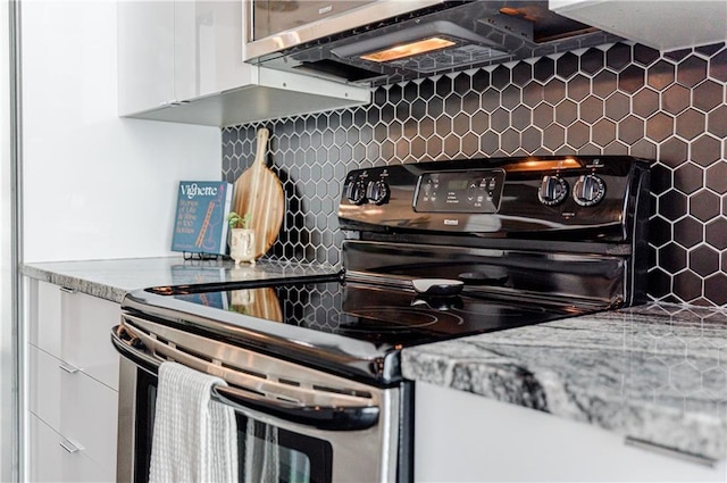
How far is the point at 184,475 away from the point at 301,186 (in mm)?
1152

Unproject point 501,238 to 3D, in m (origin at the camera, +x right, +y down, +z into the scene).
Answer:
(0.27, -0.01, 1.26)

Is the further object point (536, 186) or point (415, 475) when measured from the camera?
point (536, 186)

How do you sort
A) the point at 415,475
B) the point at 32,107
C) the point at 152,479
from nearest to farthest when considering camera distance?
1. the point at 415,475
2. the point at 152,479
3. the point at 32,107

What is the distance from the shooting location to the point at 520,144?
140 cm

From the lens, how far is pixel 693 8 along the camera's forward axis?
3.12ft

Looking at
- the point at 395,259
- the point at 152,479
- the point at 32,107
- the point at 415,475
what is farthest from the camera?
the point at 32,107

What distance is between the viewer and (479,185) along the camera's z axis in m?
1.31

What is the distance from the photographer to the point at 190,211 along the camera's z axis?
2.23m

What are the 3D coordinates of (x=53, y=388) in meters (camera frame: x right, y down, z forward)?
(-0.87, 0.41, 1.85)

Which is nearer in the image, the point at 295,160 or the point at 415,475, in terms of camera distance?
the point at 415,475

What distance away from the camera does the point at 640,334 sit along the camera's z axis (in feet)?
2.84

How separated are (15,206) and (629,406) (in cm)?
199

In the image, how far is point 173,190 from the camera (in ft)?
7.61

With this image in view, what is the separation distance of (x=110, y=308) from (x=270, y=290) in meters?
0.41

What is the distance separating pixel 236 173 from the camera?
2334 millimetres

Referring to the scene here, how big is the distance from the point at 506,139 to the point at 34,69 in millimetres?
1486

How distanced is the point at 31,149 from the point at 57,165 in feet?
0.28

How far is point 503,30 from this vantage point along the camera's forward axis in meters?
1.22

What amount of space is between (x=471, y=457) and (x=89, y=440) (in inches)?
48.2

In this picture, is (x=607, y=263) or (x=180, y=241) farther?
(x=180, y=241)

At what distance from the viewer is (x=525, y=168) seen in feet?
4.07

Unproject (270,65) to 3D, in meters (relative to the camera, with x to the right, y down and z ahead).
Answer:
(-0.22, -0.43, 1.59)
